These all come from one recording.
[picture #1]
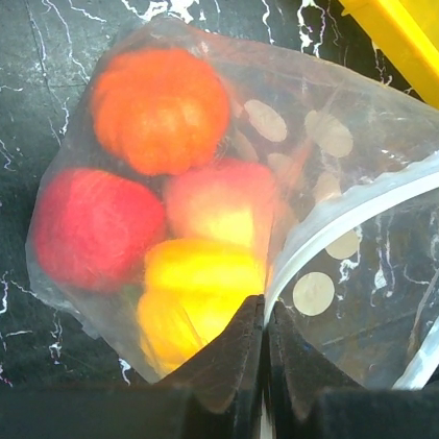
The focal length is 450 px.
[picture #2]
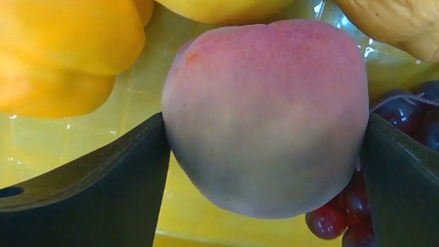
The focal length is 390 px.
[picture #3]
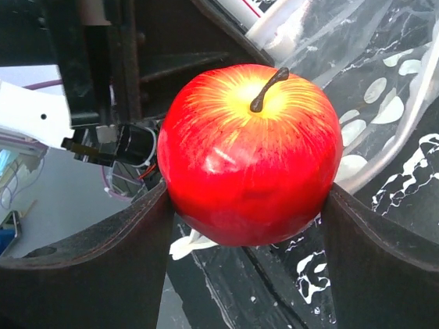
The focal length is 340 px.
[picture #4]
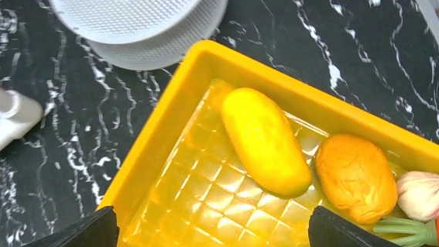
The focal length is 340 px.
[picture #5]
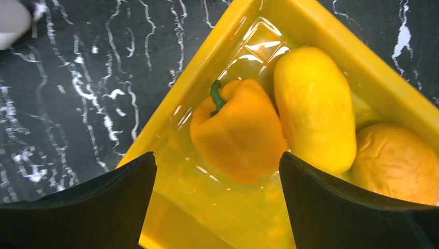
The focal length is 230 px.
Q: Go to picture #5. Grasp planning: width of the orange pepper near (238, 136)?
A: Something like 6.6 cm.
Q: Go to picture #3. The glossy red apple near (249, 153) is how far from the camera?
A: Maybe 11.1 cm.
